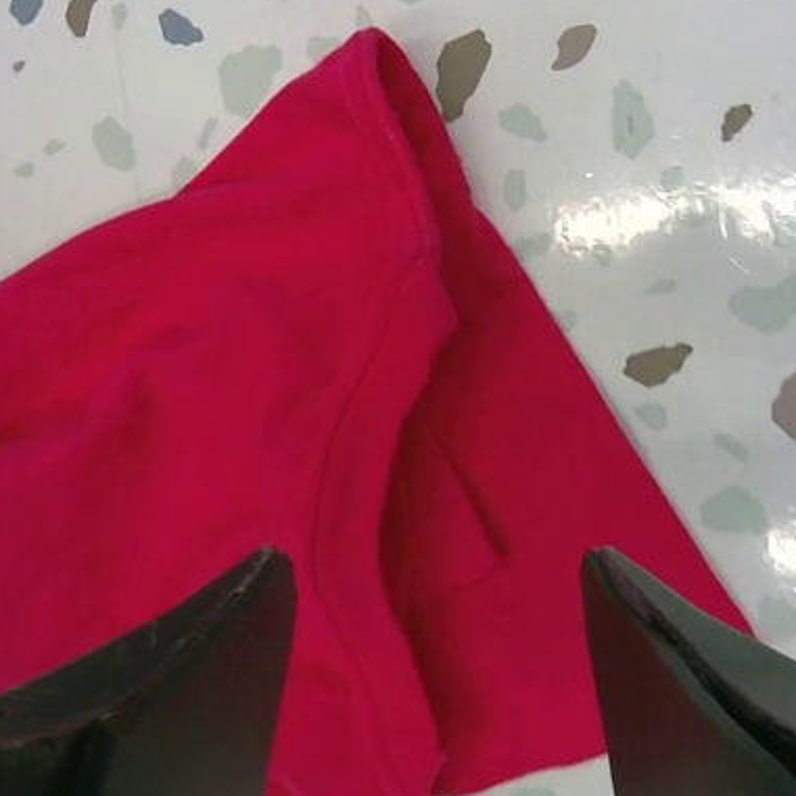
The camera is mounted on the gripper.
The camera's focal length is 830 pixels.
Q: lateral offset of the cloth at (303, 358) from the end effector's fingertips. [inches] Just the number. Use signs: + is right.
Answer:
-1.5
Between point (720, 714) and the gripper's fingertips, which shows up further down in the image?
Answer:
point (720, 714)
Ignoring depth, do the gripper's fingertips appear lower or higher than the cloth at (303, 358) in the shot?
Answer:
lower
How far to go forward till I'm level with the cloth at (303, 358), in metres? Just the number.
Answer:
0.096
